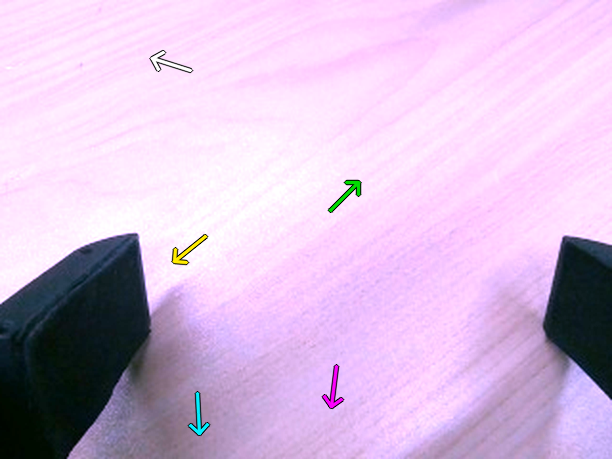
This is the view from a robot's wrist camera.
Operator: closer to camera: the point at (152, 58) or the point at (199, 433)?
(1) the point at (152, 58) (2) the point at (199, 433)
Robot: 2
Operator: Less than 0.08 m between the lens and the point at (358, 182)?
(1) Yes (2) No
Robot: 2
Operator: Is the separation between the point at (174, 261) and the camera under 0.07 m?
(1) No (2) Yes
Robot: 1
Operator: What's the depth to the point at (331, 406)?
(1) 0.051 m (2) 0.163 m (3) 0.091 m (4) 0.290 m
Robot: 3
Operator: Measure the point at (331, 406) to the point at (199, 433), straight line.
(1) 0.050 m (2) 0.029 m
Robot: 2
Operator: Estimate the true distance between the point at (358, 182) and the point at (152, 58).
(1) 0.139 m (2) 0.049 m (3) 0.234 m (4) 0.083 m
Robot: 4
